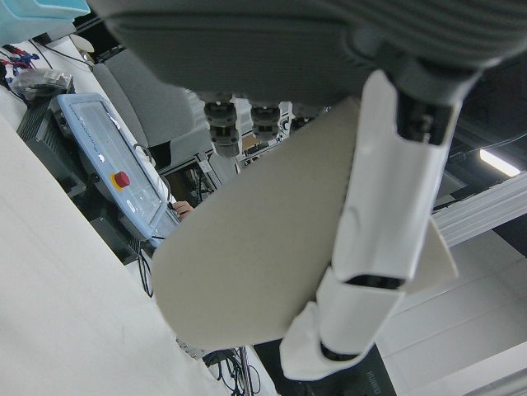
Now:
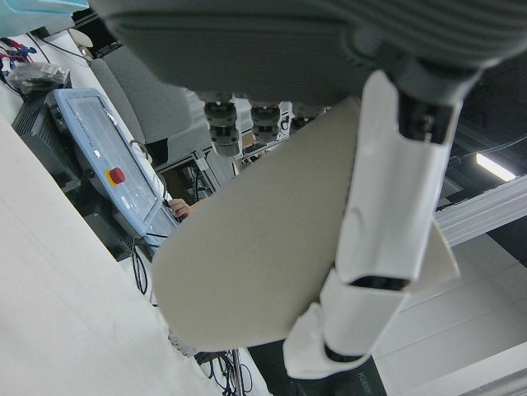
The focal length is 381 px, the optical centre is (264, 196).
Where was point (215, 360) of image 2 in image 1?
[223, 361]
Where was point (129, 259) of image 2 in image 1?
[135, 262]
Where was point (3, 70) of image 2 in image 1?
[7, 77]
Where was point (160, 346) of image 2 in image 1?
[169, 348]
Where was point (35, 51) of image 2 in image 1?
[38, 57]
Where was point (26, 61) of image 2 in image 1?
[29, 67]
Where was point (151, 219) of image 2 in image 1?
[157, 222]
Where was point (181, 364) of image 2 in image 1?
[190, 366]
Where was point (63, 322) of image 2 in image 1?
[72, 326]
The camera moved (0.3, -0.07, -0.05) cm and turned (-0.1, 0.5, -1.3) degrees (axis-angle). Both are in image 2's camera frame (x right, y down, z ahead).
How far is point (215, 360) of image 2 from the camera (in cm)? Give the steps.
Match in image 1: (223, 361)
Lens distortion: small
Without the rotation = (223, 361) rotated by (0.1, -0.5, 1.3) degrees = (216, 359)
Parallax in x = 216 - 215 = 1 px, too small to triangulate
Estimated depth: about 89.0 cm
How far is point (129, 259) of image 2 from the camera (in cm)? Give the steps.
Match in image 1: (135, 262)
Lens distortion: small
Without the rotation = (135, 262) rotated by (0.1, -0.5, 1.3) degrees = (130, 259)
Parallax in x = 130 - 129 = 1 px, too small to triangulate
Estimated depth: about 84.4 cm
